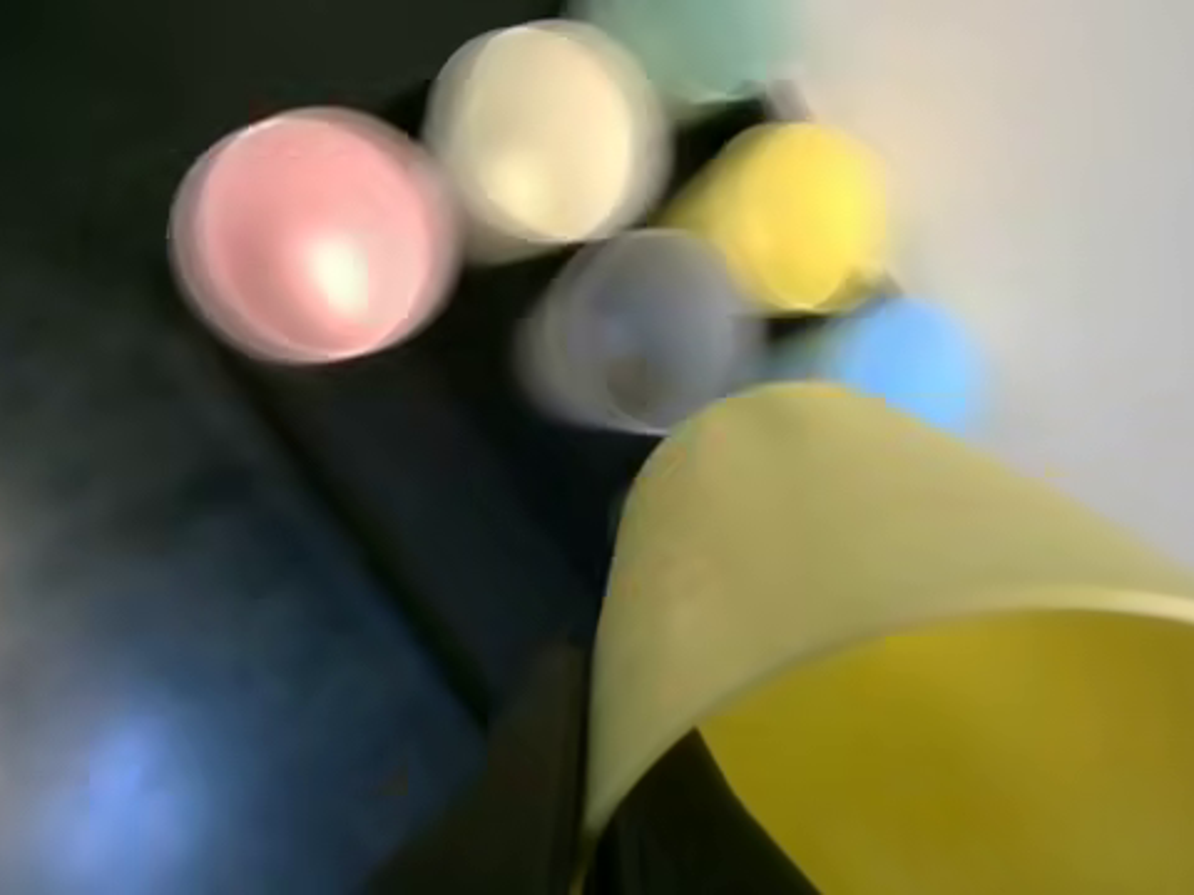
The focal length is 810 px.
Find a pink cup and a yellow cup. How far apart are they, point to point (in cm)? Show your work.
Pink cup: pixel (309, 222), depth ≈ 26.0 cm
Yellow cup: pixel (784, 202), depth ≈ 33.0 cm
Difference in the image plane ≈ 17.6 cm
Depth difference = 33.0 - 26.0 = 7.0 cm
Straight-line distance = √(difference in the image plane² + depth difference²) = √(17.6² + 7.0²) = 18.9 cm
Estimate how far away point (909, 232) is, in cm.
34.4
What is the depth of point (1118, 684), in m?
0.095
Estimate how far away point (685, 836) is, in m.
0.063
